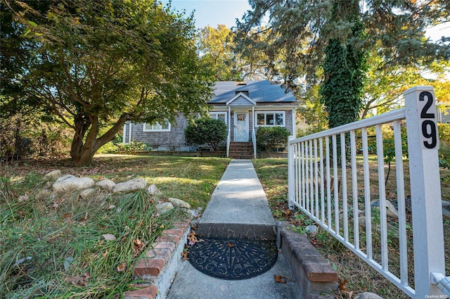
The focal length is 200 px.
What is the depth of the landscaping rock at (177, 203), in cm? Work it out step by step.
Endpoints: (167, 199), (190, 206)
True size ~ 30.1 cm
Size in pixels = sqrt((190 - 167)**2 + (206 - 199)**2) = 24 px
Depth = focal length * true size / size in pixels = 200 * 30.1 / 24 = 250.8 cm
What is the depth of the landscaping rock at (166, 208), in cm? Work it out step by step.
Endpoints: (156, 210), (173, 205)
True size ~ 19.4 cm
Size in pixels = sqrt((173 - 156)**2 + (210 - 205)**2) = 18 px
Depth = focal length * true size / size in pixels = 200 * 19.4 / 18 = 215.6 cm
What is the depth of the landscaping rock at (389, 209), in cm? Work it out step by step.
Endpoints: (371, 201), (398, 213)
True size ~ 35.8 cm
Size in pixels = sqrt((398 - 371)**2 + (213 - 201)**2) = 30 px
Depth = focal length * true size / size in pixels = 200 * 35.8 / 30 = 238.7 cm
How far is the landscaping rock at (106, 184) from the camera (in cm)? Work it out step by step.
Endpoints: (96, 182), (113, 188)
True size ~ 23.6 cm
Size in pixels = sqrt((113 - 96)**2 + (188 - 182)**2) = 18 px
Depth = focal length * true size / size in pixels = 200 * 23.6 / 18 = 262.2 cm
